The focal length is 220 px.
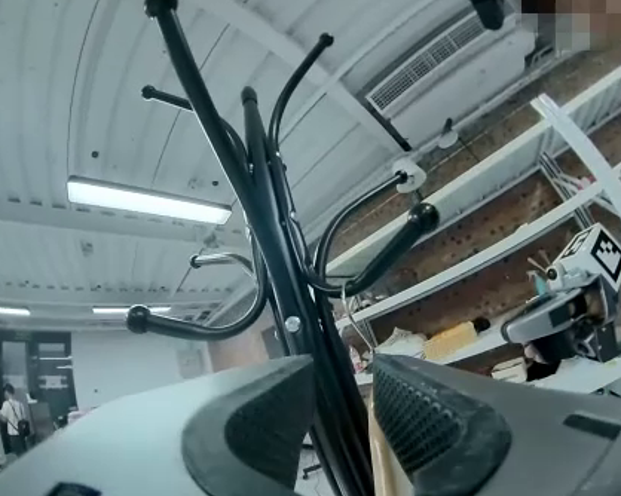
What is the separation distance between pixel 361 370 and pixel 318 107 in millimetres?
2031

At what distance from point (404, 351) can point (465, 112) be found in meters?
2.00

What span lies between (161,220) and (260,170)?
8.179 feet

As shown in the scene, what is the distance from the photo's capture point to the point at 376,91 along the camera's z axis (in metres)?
1.31

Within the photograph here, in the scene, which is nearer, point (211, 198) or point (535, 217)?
point (535, 217)

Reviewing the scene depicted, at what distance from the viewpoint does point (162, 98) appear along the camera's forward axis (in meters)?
0.27

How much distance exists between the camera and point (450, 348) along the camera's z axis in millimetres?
1001

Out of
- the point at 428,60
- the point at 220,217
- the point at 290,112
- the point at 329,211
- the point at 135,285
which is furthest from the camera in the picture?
the point at 135,285

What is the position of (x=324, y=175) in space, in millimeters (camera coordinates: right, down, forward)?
(141, -768, 2323)

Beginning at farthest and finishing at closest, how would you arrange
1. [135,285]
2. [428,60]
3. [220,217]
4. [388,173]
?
[135,285]
[388,173]
[220,217]
[428,60]

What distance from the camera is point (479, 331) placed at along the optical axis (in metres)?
1.11

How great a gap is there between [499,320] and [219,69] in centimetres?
243.8

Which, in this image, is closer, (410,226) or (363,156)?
(410,226)

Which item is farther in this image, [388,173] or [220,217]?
[388,173]

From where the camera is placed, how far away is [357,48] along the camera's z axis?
47.10 inches

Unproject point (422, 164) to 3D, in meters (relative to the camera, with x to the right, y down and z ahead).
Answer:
(1.032, -0.797, 1.864)

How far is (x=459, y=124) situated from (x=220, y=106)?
188.1 cm

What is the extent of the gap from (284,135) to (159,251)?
7.162 ft

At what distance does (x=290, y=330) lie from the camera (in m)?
0.17

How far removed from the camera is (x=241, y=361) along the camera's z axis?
3.84 m

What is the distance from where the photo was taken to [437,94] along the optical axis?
1282mm

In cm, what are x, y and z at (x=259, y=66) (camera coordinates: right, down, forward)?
(-35.4, -115.0, 120.2)

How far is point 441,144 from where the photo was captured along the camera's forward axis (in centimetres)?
124.1
